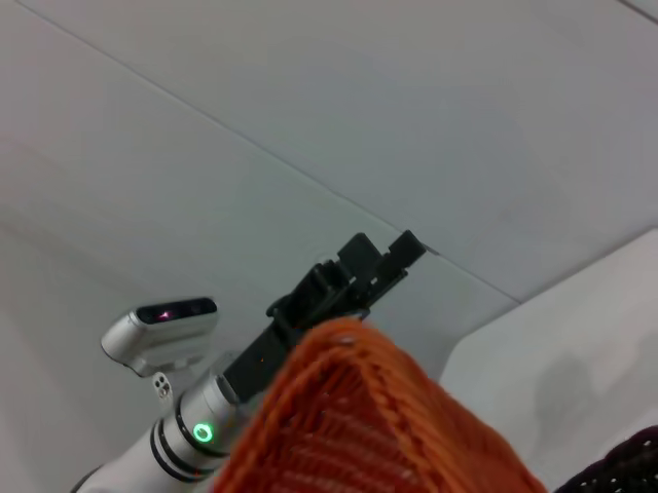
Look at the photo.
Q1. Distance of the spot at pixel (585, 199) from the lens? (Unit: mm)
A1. about 567 mm

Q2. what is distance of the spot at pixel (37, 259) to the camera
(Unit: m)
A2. about 0.91 m

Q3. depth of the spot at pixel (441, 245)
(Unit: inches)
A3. about 26 in

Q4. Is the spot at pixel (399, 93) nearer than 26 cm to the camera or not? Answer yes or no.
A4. no

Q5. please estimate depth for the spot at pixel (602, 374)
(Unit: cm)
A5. about 49 cm

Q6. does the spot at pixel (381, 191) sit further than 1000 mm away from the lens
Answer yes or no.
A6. no

